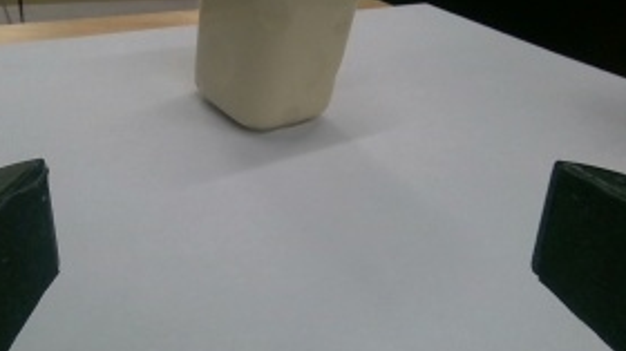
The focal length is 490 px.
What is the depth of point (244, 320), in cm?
20.4
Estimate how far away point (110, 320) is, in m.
0.20
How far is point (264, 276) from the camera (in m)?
0.23
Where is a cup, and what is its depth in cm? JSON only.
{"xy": [278, 7], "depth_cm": 27.5}
